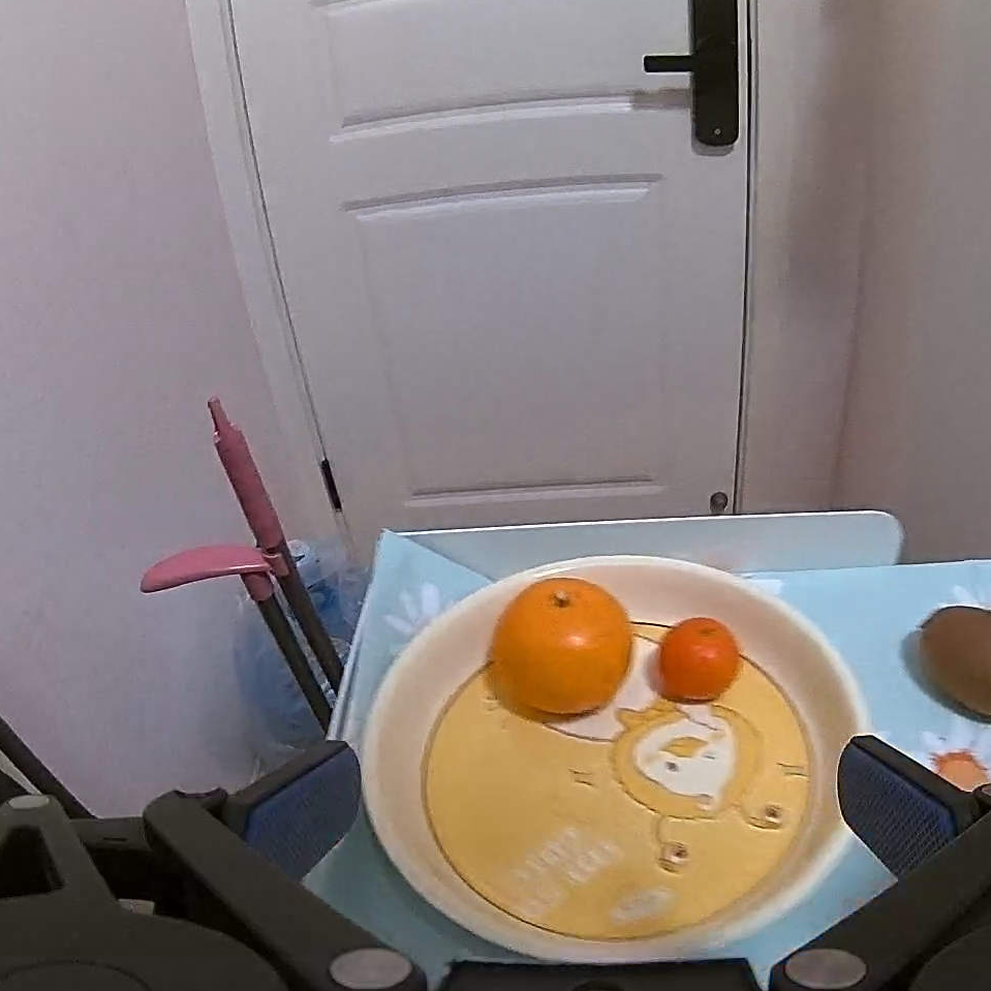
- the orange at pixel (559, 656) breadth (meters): 0.059
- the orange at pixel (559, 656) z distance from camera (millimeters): 311
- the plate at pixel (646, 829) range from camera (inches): 11.5
